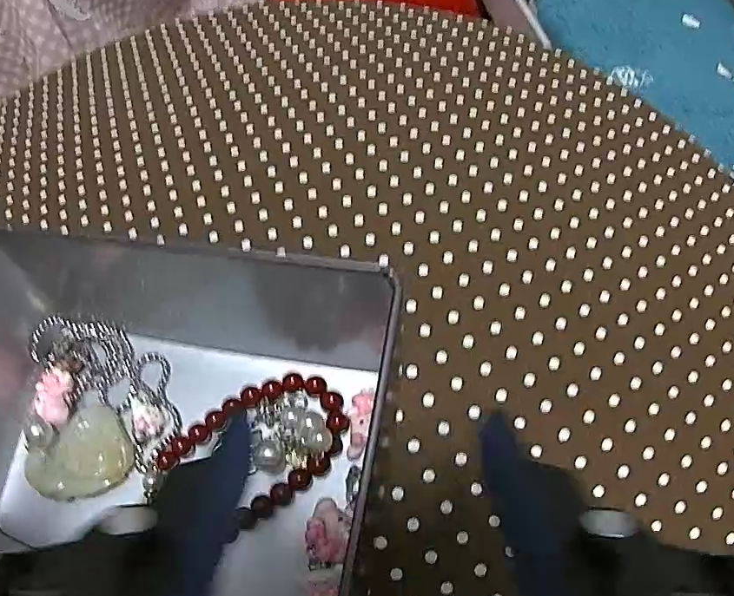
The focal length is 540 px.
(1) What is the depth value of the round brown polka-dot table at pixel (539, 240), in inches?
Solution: About 8.5 inches.
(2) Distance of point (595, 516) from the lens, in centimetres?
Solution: About 7.6 centimetres.
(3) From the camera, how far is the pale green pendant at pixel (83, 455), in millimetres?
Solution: About 163 millimetres.
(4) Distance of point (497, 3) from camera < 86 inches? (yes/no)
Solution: Yes.
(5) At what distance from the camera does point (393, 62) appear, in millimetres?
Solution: About 288 millimetres.
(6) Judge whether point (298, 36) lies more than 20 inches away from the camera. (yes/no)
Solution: No.
